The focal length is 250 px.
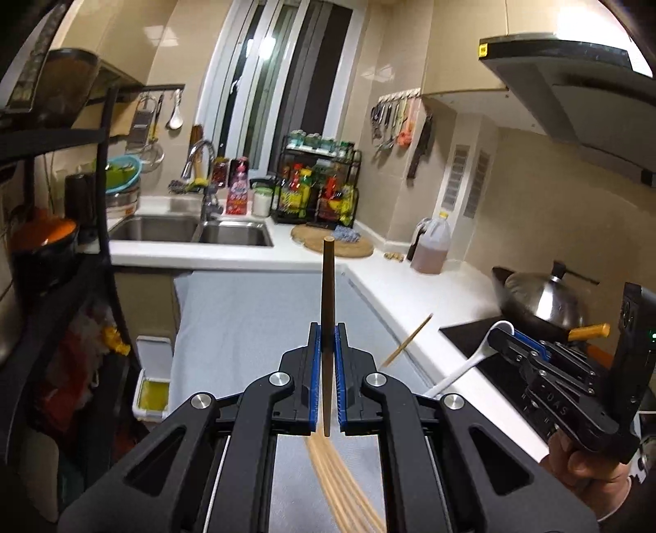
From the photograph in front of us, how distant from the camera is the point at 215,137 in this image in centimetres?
111.2

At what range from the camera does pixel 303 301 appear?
674 mm

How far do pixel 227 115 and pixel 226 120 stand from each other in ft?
0.100

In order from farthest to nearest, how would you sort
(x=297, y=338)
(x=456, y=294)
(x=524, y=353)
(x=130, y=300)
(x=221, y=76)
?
(x=221, y=76) → (x=456, y=294) → (x=130, y=300) → (x=297, y=338) → (x=524, y=353)

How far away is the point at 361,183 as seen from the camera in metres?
1.221

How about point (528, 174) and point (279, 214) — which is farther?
point (279, 214)

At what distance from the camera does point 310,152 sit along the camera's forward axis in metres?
1.081

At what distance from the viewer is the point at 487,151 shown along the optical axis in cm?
82.8

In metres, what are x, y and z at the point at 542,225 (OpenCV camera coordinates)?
(0.788, -0.151, 0.670)

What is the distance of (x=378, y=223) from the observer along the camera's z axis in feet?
3.542

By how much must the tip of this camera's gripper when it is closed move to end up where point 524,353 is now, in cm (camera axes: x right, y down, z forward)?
(14.9, 3.1, 1.0)

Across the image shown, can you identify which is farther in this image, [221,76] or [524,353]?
[221,76]

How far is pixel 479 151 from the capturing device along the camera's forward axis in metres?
0.818

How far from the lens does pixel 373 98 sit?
1.112 metres

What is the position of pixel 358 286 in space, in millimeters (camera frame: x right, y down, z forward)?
(93, 62, 778)

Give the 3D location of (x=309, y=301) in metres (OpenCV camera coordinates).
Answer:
(-0.051, 0.095, 0.685)

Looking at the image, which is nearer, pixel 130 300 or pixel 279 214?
pixel 130 300

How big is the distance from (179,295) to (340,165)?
978mm

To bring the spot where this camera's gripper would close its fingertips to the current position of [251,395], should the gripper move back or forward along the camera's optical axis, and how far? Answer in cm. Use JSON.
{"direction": "back", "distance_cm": 6.0}

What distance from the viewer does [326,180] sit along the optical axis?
119.9 cm

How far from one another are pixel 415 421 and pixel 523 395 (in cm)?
55.8

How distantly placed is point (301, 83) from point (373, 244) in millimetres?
957

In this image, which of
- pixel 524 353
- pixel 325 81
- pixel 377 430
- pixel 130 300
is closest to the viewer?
pixel 377 430

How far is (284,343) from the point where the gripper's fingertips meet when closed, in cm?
41.6

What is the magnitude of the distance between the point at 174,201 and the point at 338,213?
834 mm

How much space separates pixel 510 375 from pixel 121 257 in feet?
3.636

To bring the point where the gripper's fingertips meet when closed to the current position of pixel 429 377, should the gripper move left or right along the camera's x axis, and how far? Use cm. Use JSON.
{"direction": "right", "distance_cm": 21.9}
